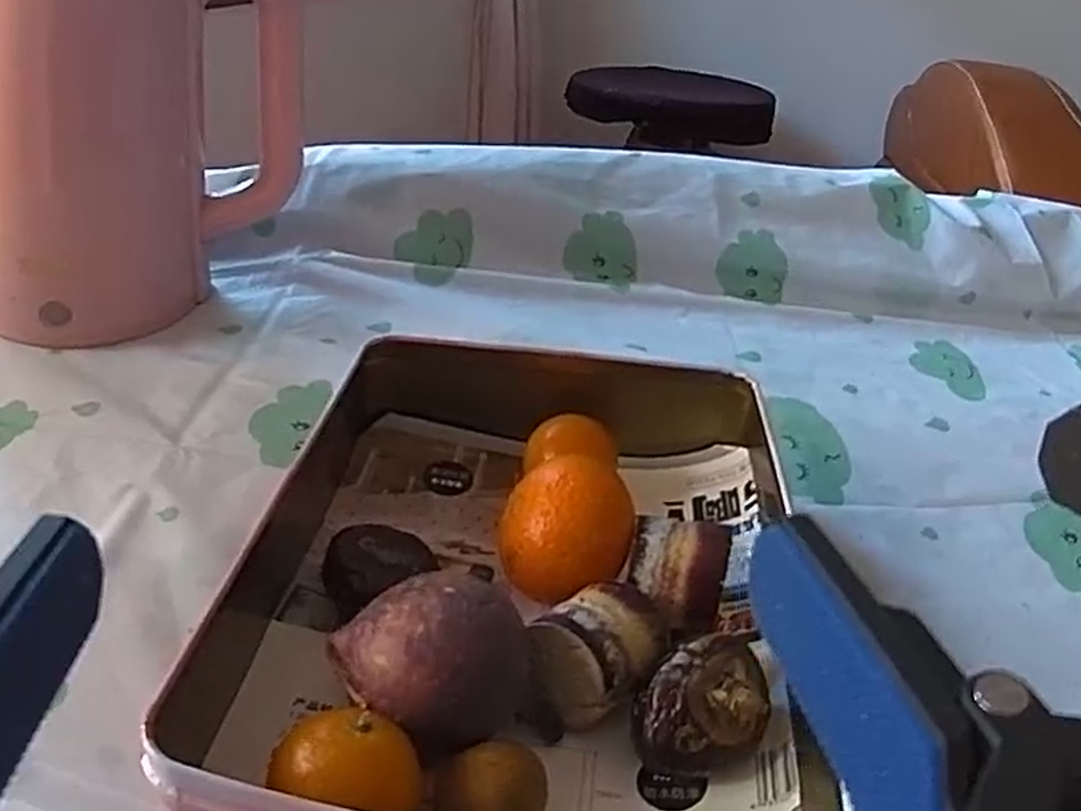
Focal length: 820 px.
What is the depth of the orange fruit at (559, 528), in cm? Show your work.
Physical size ≈ 4.3 cm
Edge pixels: (498, 555), (630, 497)
Apparent size = √((630 − 498)² + (555 − 497)²) = 144 px
Depth = focal length × physical size / apparent size = 820 × 4.3 / 144 = 24.5 cm
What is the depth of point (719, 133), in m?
2.022
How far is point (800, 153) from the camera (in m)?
2.390
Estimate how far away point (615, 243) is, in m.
0.468
